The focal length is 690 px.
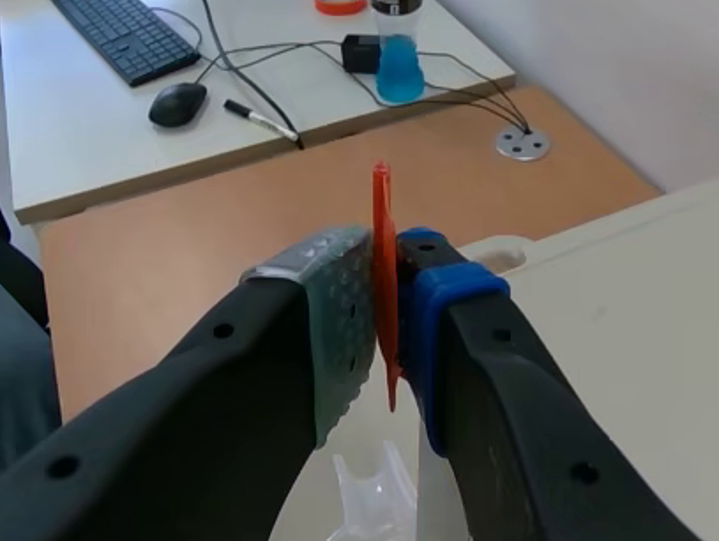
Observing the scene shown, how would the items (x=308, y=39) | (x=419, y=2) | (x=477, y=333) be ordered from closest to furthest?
(x=477, y=333), (x=419, y=2), (x=308, y=39)

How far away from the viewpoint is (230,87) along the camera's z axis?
1037 millimetres

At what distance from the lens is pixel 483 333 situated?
0.092 m

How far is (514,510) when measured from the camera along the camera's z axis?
68mm

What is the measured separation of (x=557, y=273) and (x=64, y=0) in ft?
3.732

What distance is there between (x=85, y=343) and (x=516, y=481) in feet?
2.430

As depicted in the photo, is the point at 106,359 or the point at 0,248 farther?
the point at 0,248

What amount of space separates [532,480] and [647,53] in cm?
81.8

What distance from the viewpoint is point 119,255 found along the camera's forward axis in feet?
2.708

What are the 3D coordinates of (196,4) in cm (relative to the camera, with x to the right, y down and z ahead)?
(-28.3, -46.7, 123.1)

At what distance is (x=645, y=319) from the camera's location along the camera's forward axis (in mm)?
425

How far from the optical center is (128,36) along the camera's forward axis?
114.4 centimetres

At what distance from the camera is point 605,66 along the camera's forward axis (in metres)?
0.845

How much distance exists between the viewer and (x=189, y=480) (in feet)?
0.261

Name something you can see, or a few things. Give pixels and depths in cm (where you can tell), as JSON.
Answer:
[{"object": "thin orange handle", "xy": [382, 273], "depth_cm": 12.3}, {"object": "desk", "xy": [105, 133], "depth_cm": 98.2}, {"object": "clear beaker", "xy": [364, 522]}]

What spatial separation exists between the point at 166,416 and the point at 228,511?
0.020 meters

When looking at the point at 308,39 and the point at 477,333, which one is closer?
the point at 477,333

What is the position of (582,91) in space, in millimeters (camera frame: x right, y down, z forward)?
(305, -246, 910)
